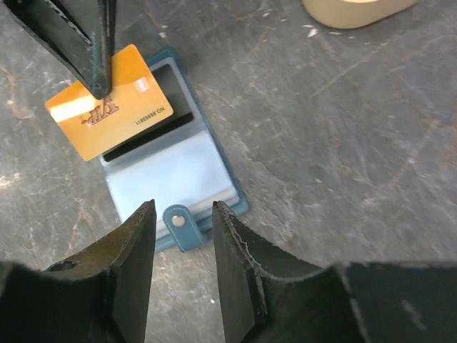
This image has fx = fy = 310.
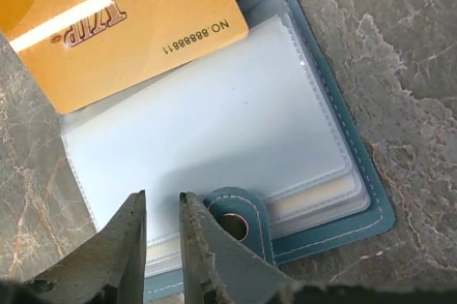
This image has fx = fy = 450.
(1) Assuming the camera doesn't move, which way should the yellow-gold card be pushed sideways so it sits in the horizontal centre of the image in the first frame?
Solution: right
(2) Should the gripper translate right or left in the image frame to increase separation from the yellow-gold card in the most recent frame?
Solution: right
